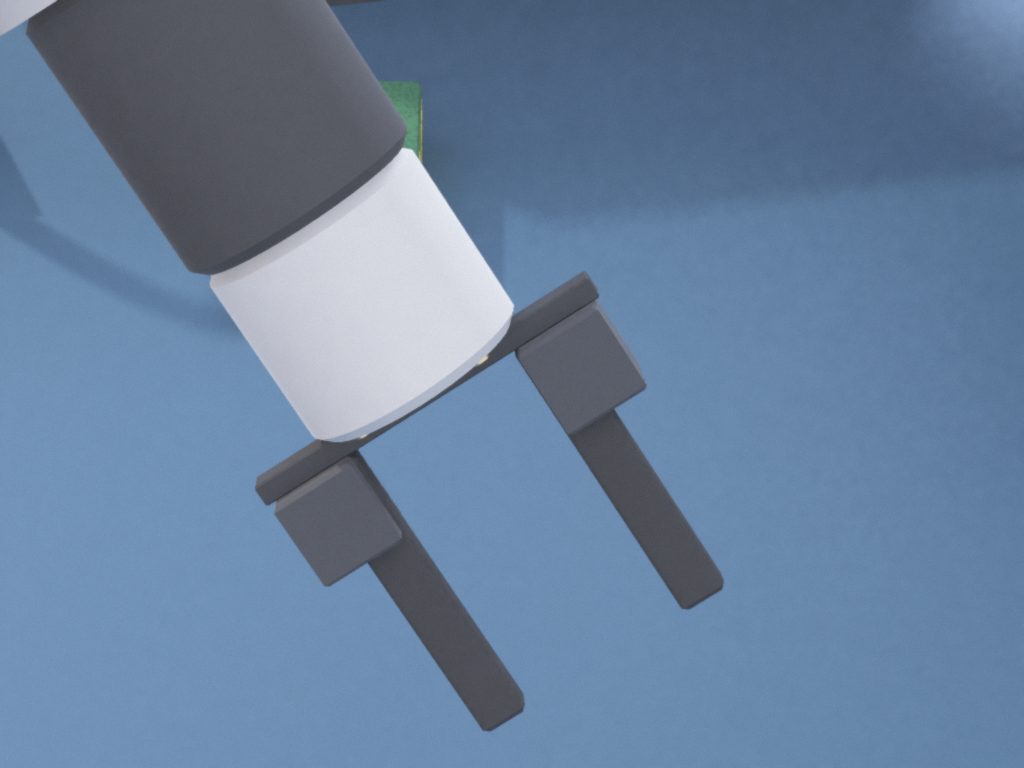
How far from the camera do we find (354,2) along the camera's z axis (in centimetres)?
119.4

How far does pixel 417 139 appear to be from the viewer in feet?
3.52

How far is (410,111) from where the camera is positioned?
3.566ft

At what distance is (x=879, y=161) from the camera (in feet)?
3.65

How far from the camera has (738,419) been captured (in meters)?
1.00

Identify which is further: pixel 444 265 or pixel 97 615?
pixel 97 615

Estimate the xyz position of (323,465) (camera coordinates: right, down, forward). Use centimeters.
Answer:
(-4.7, 2.0, 66.3)

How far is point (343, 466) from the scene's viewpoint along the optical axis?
657 mm

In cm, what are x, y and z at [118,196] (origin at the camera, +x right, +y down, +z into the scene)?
(-16.2, -7.7, 109.4)

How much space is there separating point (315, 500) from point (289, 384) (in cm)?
3.2

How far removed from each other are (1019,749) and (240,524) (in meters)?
0.29

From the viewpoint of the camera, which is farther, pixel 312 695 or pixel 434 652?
pixel 312 695

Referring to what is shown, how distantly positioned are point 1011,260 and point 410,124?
0.25 m

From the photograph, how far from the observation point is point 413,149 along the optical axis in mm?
1069

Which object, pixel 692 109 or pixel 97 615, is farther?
pixel 692 109

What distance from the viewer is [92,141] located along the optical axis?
112.1cm

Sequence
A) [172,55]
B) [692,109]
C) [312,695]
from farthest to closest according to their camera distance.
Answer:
[692,109]
[312,695]
[172,55]

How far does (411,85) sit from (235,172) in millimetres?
490

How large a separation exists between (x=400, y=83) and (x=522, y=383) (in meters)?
0.16

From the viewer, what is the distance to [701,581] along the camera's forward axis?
674mm

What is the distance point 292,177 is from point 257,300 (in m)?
0.03

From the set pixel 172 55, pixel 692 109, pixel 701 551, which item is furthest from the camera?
pixel 692 109

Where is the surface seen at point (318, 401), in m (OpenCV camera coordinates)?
(-0.047, 0.004, 0.641)
